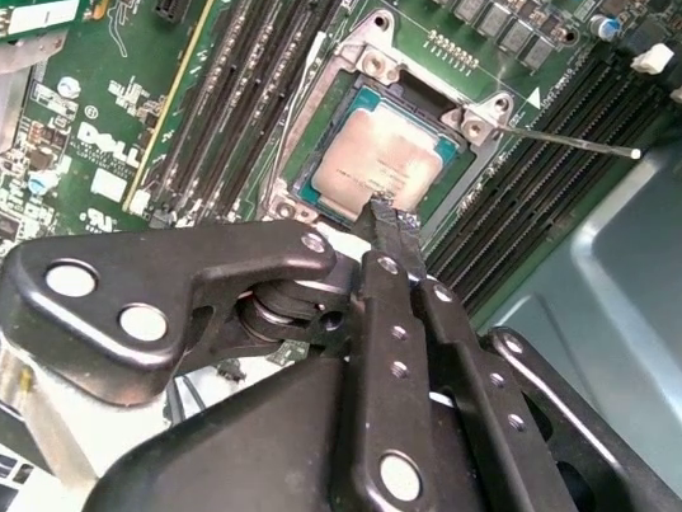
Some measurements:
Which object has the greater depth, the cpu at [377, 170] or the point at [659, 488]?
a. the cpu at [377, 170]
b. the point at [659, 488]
a.
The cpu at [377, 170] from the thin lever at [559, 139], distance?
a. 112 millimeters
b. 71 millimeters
b.
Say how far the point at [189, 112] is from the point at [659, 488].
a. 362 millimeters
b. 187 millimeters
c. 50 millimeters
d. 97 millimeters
b.
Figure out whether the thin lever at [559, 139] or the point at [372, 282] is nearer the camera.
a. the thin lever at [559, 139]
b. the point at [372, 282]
b.
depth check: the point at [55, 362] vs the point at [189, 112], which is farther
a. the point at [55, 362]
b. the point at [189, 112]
b.
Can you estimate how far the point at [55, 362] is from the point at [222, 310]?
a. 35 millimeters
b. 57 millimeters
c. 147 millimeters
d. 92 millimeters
a.
